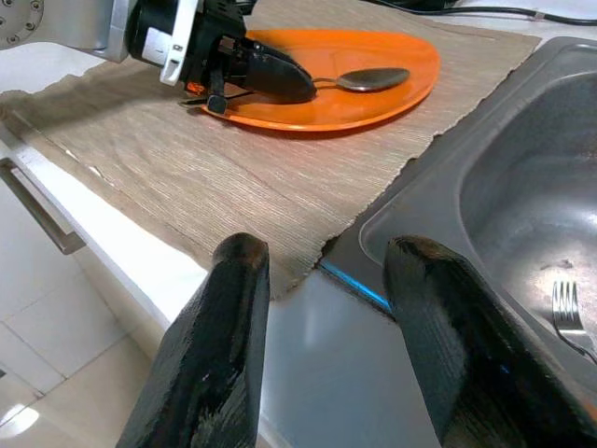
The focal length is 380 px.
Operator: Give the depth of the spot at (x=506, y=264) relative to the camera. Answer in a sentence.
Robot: It's about 402 millimeters away.
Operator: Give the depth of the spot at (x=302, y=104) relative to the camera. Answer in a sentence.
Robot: It's about 300 millimeters away.
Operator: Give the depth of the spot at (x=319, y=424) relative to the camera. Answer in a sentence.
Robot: It's about 138 millimeters away.
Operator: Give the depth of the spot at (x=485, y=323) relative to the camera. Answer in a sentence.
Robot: It's about 63 millimeters away.
